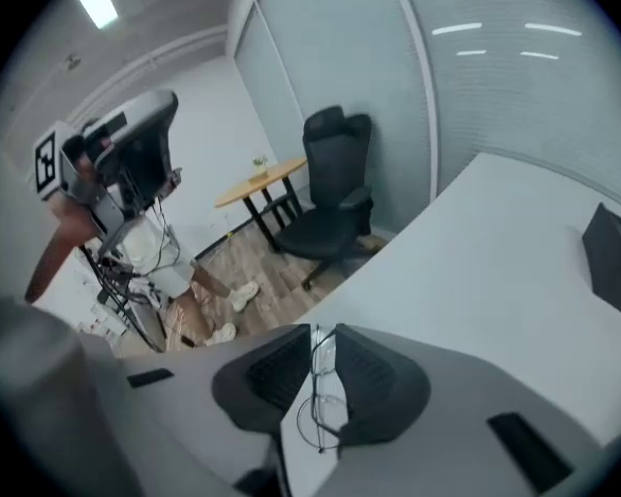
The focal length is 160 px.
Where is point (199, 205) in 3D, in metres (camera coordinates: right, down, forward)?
(-1.644, -0.637, 2.094)

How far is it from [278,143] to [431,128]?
1.878 metres

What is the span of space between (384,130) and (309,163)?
578 millimetres

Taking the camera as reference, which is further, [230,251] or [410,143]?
[230,251]

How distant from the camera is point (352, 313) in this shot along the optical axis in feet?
0.671

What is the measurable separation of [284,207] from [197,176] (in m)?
1.706

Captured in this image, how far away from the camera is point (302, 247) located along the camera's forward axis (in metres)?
0.909

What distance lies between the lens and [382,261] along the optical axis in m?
0.243

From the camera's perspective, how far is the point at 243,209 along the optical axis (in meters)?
2.464

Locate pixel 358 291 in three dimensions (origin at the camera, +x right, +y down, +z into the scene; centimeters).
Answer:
(7.0, 6.3, 22.2)

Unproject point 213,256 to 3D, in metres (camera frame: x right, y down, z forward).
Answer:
(-1.469, 0.128, 2.244)

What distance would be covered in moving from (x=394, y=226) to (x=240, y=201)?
221.7 centimetres

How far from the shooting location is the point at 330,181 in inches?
42.24

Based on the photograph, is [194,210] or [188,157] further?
[194,210]

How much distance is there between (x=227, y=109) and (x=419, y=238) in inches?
105.07

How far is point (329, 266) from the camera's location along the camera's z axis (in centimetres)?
133.9

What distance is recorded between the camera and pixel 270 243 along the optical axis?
64.81 inches

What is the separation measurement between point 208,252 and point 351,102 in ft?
8.980

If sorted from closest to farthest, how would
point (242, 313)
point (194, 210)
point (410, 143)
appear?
point (410, 143) < point (242, 313) < point (194, 210)

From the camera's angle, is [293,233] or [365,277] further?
[293,233]

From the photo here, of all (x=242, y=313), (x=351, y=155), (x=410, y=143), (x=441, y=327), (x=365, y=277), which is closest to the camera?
(x=441, y=327)

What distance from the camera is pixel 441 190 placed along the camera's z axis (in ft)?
2.254

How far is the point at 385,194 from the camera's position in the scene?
1065mm
